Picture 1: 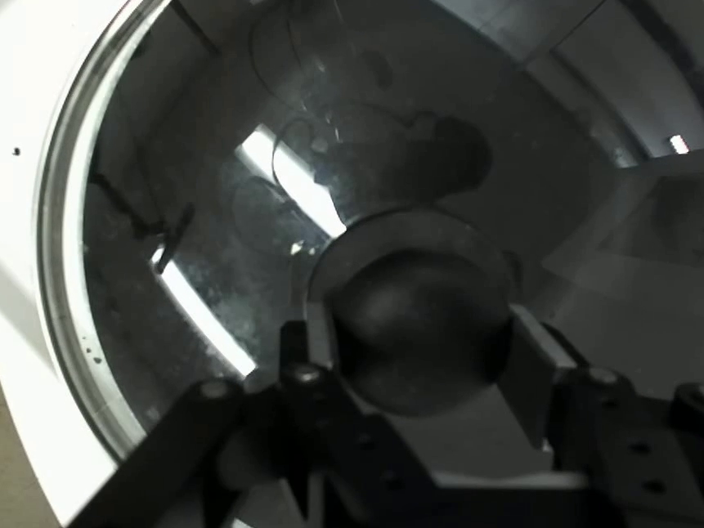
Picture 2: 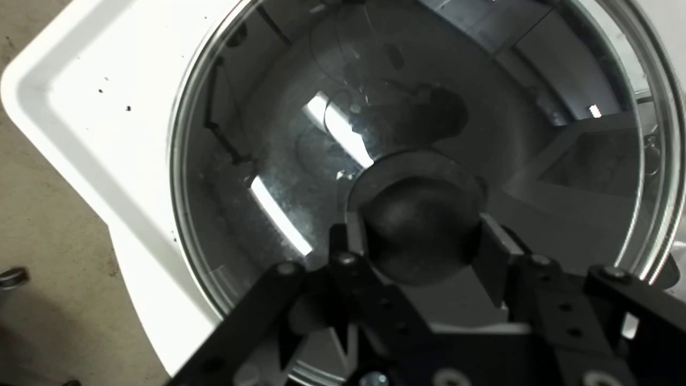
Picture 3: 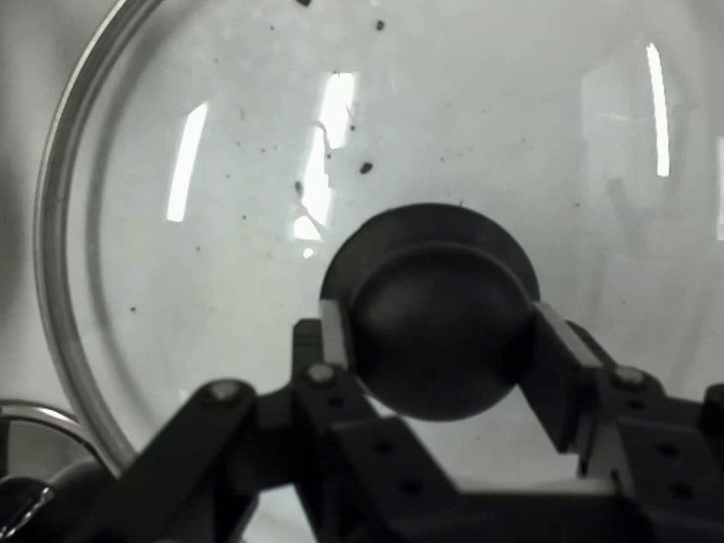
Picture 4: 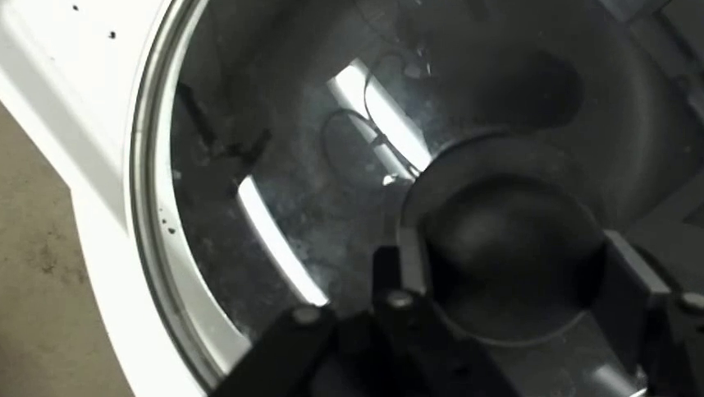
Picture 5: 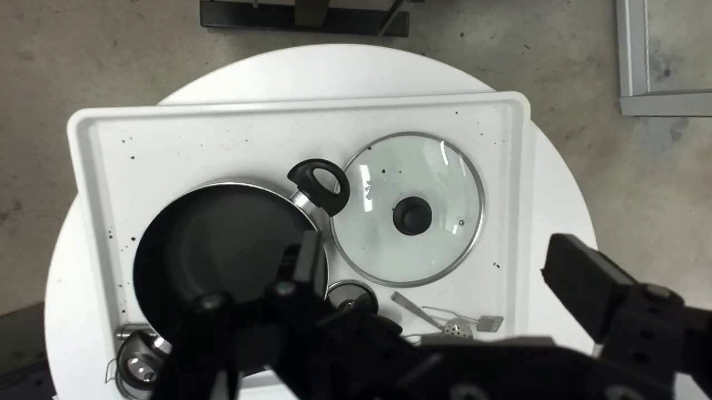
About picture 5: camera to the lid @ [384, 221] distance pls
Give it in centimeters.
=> 64.4 cm
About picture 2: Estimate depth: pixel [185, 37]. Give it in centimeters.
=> 32.1 cm
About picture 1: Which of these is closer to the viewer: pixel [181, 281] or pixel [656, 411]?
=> pixel [656, 411]
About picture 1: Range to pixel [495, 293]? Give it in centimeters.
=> 16.0 cm
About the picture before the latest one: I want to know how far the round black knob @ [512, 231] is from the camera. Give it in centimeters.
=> 14.9 cm
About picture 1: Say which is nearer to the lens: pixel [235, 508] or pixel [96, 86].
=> pixel [235, 508]
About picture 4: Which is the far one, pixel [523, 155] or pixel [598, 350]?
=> pixel [598, 350]
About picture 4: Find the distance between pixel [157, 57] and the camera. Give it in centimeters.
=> 20.8 cm
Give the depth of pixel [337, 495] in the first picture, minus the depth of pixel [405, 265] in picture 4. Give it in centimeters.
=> -5.1 cm
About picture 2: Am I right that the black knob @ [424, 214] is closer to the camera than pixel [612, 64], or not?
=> yep
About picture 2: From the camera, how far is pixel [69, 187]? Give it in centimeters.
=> 119.0 cm
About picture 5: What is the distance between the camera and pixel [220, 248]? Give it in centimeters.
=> 63.3 cm
